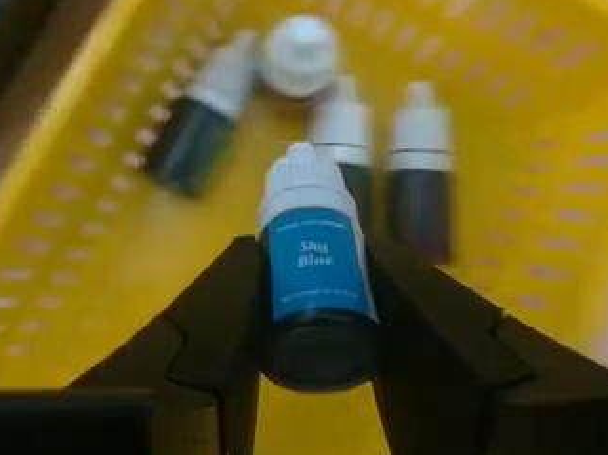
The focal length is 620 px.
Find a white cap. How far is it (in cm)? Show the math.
Pixel: (300, 65)
Endpoints: (300, 16), (300, 98)
Apparent span = 98 - 16 = 82 px
Physical span ≈ 2.1 cm
Distance = focal length * physical span / apparent span = 620 * 2.1 / 82 = 15.9 cm
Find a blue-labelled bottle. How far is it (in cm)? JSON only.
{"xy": [321, 318], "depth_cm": 8.8}
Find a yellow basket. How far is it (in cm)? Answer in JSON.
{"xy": [567, 75], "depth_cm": 15.7}
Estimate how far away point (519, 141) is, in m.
0.183
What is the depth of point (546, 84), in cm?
16.4
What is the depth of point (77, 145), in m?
0.139
